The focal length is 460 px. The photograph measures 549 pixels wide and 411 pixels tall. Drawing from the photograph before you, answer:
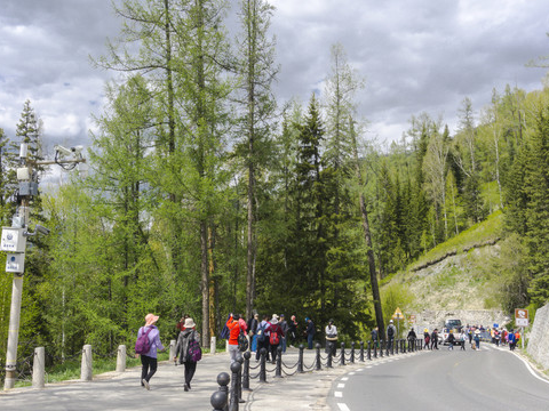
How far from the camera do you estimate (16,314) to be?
11.1 m

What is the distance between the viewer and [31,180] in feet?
39.3

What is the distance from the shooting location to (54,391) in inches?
414

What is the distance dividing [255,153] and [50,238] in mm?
16470

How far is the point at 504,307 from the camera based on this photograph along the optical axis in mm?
57661

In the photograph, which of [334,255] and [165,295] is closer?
[165,295]

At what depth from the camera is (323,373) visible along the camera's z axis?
15.9 meters

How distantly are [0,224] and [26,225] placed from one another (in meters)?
13.6

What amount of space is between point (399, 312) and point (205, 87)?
24683mm

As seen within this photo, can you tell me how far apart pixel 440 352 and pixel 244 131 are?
76.6 feet

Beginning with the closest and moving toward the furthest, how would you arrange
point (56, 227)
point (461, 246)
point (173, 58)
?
point (173, 58), point (56, 227), point (461, 246)

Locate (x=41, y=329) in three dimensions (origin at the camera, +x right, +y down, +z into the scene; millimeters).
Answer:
(-14667, 7813, 28905)

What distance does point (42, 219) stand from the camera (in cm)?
3188

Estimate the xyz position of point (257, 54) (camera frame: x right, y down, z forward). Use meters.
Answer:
(-0.92, -8.36, 25.38)

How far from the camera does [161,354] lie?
22.1m

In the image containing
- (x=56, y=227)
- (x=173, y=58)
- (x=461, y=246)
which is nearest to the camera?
(x=173, y=58)

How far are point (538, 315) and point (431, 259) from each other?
147ft

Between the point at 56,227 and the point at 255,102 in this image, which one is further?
the point at 56,227

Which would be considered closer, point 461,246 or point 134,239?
point 134,239

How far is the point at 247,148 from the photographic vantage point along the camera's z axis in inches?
1035

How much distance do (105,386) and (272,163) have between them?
19.0m

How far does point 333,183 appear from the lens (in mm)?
34378

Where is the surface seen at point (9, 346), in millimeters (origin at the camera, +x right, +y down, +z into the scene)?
(-6267, 3341, 10851)
